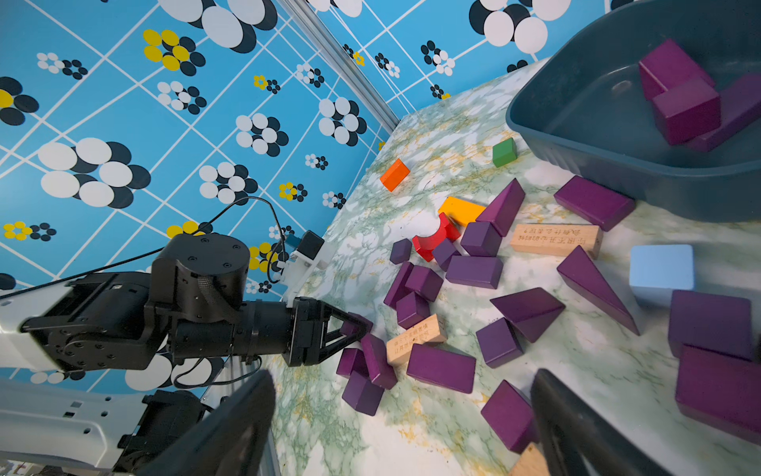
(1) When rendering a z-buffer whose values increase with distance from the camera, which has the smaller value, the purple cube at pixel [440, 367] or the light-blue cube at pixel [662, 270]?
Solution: the light-blue cube
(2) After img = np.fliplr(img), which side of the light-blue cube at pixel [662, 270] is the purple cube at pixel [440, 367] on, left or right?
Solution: right
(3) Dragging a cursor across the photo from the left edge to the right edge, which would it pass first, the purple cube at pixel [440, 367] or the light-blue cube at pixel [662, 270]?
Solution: the purple cube
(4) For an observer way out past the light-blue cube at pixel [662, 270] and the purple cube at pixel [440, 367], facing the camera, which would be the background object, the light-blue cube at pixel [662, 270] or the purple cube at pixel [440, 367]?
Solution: the light-blue cube
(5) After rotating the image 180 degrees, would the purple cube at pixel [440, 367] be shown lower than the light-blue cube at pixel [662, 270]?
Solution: no
